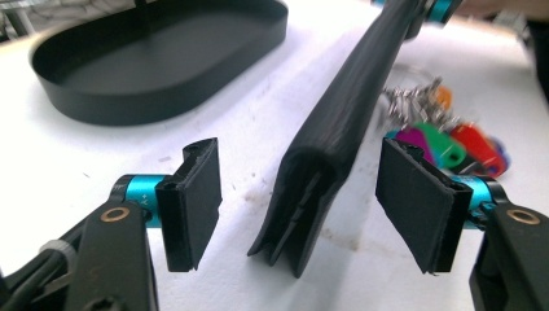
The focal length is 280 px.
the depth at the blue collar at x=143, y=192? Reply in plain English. From where the picture was taken, the blue collar at x=143, y=192 is about 0.080 m away.
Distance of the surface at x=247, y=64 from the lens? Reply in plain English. By my estimate, the surface at x=247, y=64 is 0.289 m from the camera.
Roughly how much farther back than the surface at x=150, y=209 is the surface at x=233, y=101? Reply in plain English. The surface at x=233, y=101 is more remote from the camera than the surface at x=150, y=209 by 0.174 m.
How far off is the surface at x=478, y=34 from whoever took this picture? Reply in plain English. Seen from the camera, the surface at x=478, y=34 lies at a depth of 0.434 m.
